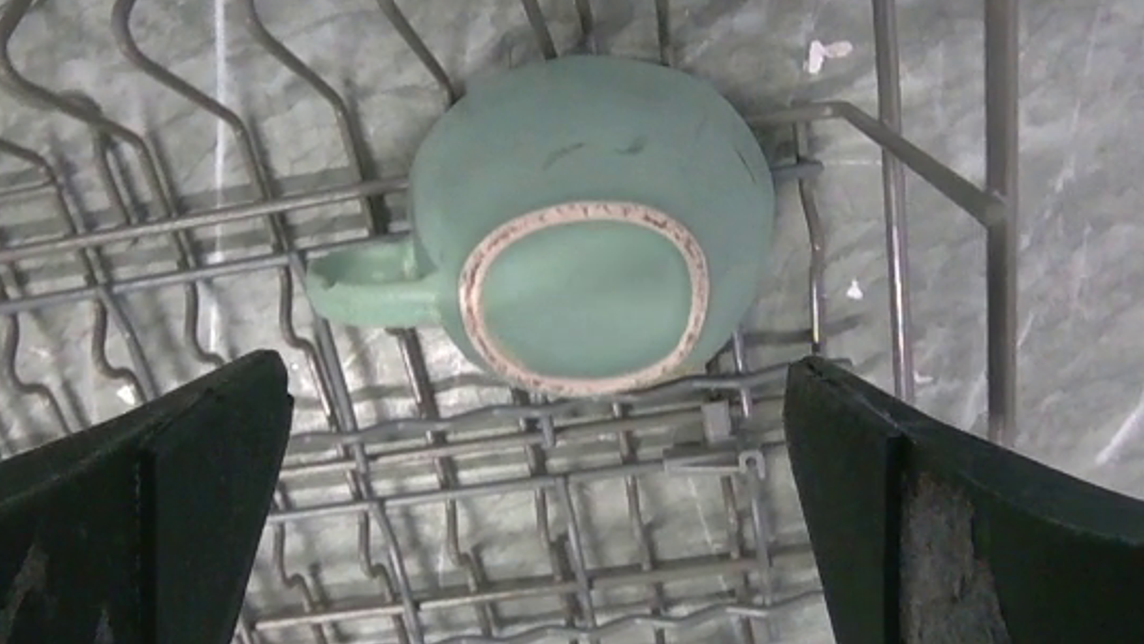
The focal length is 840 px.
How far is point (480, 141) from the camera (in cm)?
18.5
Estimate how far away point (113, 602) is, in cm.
9.1
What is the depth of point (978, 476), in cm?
8.8
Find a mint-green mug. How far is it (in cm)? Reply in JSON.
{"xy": [586, 244], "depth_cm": 16.3}
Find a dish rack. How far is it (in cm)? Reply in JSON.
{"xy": [488, 542], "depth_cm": 27.7}
